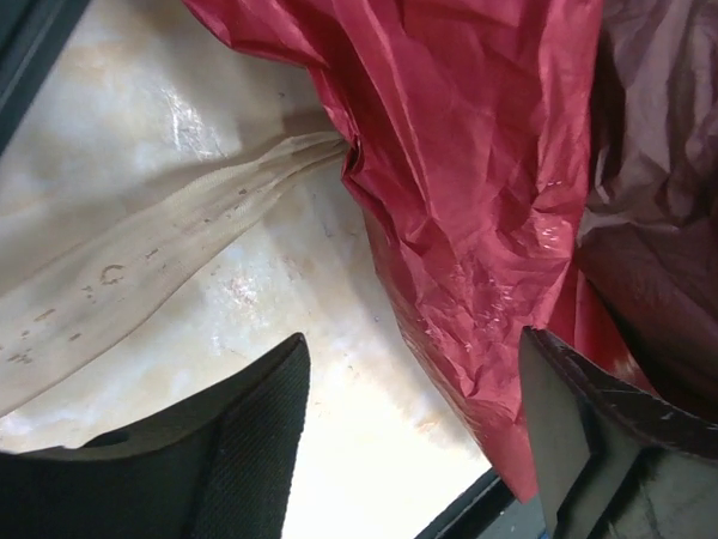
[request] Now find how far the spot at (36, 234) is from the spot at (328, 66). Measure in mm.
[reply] 83mm
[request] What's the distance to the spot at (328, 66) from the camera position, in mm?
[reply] 130mm
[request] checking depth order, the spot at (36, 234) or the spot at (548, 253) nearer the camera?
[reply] the spot at (36, 234)
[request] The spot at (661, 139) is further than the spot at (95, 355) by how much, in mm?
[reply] 43mm
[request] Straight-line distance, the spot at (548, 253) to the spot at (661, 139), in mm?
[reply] 82mm
